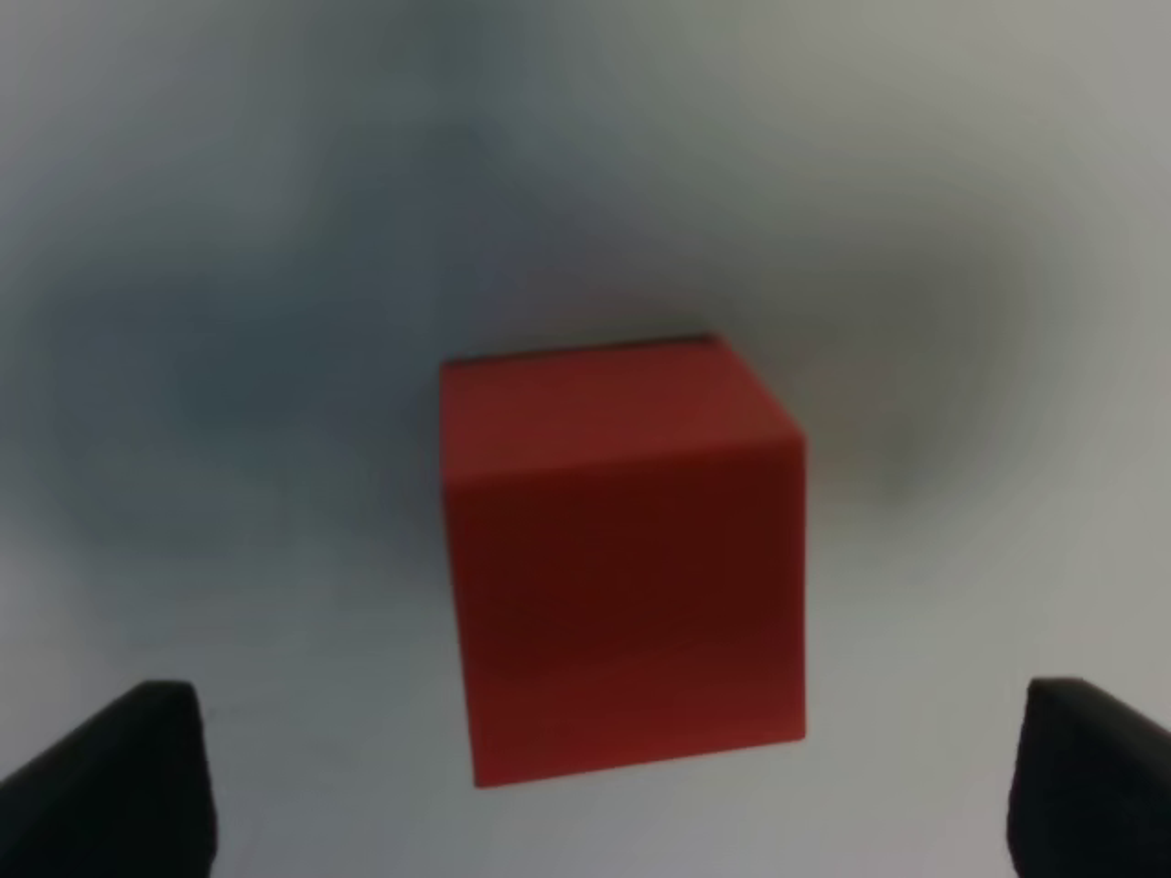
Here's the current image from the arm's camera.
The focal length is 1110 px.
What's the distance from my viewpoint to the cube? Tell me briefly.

Looks like 4.6 in.

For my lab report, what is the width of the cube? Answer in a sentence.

That'd be about 1.5 in.

